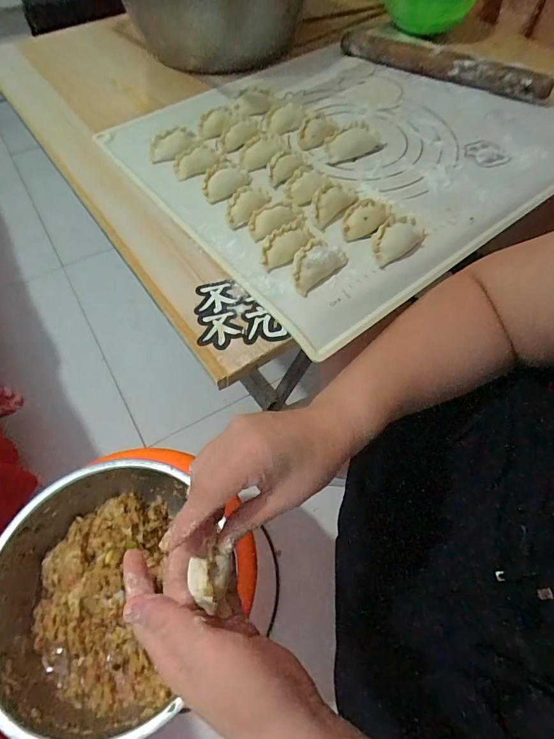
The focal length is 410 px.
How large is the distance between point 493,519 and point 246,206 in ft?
1.259

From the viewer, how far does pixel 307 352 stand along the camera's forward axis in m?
0.329

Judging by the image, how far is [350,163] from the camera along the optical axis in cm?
44.8

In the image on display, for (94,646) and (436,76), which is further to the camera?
(436,76)

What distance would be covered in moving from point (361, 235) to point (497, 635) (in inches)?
14.86

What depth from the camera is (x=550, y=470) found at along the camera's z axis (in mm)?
364

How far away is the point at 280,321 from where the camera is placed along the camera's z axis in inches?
13.31

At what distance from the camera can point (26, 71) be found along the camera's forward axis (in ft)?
1.925

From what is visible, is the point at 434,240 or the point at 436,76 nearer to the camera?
the point at 434,240

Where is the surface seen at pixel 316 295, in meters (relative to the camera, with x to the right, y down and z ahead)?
(0.034, -0.063, 0.351)

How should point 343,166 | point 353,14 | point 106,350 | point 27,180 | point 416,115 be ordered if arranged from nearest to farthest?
point 343,166 → point 416,115 → point 353,14 → point 106,350 → point 27,180

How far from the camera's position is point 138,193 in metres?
0.429

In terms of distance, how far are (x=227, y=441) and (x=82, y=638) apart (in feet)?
0.934

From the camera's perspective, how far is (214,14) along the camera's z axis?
1.526 feet

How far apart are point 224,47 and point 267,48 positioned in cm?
7.7

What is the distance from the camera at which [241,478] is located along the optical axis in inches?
9.71

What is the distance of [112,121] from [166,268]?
0.324m

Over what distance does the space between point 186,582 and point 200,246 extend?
0.279m

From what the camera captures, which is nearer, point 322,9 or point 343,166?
point 343,166

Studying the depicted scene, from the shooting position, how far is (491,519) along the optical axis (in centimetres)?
39.2

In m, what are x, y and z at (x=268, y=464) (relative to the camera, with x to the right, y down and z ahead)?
(-0.005, 0.059, 0.254)

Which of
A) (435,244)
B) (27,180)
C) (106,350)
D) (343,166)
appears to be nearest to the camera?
(435,244)

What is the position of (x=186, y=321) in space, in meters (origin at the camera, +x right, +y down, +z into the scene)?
(-0.076, -0.040, 0.340)
